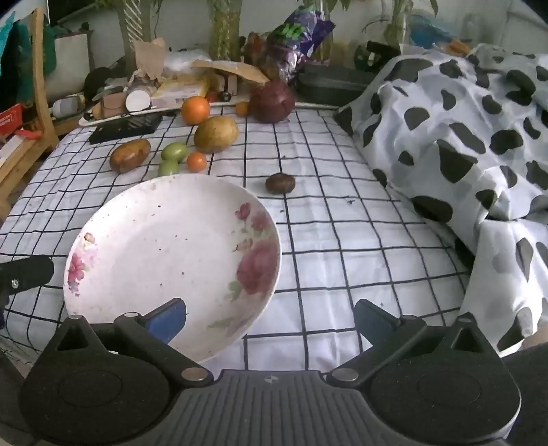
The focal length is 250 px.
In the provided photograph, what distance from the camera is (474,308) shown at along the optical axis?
18.0 centimetres

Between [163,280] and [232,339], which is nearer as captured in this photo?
[232,339]

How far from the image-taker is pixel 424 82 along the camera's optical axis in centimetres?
33.2

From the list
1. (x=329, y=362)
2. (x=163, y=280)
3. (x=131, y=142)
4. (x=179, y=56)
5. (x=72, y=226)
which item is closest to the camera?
(x=329, y=362)

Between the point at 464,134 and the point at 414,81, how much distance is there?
0.131m

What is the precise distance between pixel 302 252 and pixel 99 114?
520 millimetres

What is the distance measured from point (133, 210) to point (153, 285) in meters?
0.095

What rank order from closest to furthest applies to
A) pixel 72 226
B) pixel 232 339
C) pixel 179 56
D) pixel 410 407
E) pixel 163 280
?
pixel 410 407
pixel 232 339
pixel 163 280
pixel 72 226
pixel 179 56

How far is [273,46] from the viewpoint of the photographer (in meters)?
0.431

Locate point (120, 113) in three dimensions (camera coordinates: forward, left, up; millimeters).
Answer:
(424, 313, 263)

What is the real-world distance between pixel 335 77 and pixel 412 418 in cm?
50.8

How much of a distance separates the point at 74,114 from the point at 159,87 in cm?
58.0

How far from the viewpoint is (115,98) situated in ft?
1.314

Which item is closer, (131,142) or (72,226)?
(72,226)

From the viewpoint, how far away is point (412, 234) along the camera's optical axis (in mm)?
266

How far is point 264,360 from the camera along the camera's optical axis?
181mm

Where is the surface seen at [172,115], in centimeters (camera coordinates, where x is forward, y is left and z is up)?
(43.6, 19.2, 24.1)

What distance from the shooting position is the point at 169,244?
238mm

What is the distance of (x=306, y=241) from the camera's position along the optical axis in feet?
0.833

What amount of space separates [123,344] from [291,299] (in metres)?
0.159

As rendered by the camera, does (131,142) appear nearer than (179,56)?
Yes

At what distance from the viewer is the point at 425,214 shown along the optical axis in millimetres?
276

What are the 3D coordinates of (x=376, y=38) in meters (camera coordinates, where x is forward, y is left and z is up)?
(0.483, -0.283, 0.532)
